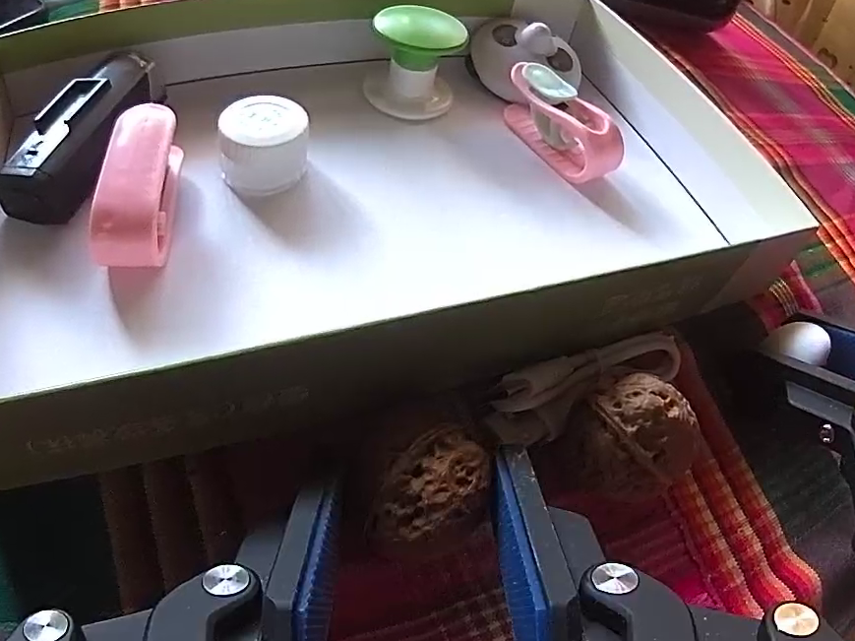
1. In screen terms, is the green knob up or down from the shallow green-and-white box located at (182, 418)?
up
2. Camera stays still; the pink holder located at (559, 122) moves. Right or left to be horizontally centred?
left
3. How must the pink clip located at (132, 196) translate in the camera frame (left/right, up/down, forward/back) to arrive where the pink holder located at (559, 122) is? Answer in mm.
118 to the right, then 34 up, then 56 forward
4. The pink clip is fixed in place; which horizontal direction should the green knob be shifted to reach it?
left
5. Where the white jar located at (264, 144) currently is, that's where the pink holder located at (559, 122) should go; what's the move in the camera's left/right, up/down and forward/back directions? Answer in mm.
90 to the left, then 17 down, then 33 back
